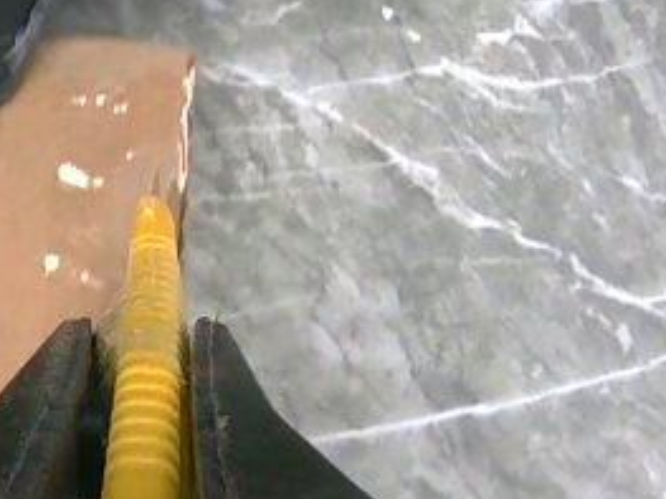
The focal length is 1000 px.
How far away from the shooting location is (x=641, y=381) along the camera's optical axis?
348 mm

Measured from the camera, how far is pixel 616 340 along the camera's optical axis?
0.344 m

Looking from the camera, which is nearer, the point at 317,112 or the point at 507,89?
the point at 317,112

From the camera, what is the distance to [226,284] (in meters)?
0.289

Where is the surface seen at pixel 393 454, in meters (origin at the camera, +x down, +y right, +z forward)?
(0.063, 0.018, 0.313)

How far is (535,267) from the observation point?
33.0 centimetres

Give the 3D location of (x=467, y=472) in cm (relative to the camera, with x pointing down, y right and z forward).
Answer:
(7.0, 4.1, 32.4)

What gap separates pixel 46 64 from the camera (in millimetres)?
208

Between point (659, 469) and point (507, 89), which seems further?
point (659, 469)

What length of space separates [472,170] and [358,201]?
40 mm

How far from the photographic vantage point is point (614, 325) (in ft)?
1.125

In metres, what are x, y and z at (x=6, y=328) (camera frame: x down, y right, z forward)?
(0.017, -0.070, 0.206)

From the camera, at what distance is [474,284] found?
322mm

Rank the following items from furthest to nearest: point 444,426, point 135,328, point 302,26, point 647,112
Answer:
point 647,112, point 444,426, point 302,26, point 135,328

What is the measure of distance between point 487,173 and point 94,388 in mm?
216

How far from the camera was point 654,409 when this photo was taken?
1.151 ft

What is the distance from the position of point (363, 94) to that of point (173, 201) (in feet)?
0.333

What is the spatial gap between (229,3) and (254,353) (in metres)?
0.102

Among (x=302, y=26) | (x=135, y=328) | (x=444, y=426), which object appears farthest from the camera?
(x=444, y=426)

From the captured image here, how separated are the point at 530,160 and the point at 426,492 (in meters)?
0.109

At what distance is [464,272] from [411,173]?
36mm

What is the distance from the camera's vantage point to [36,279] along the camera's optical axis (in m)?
0.208

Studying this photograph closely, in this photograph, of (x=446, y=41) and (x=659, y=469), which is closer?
(x=446, y=41)
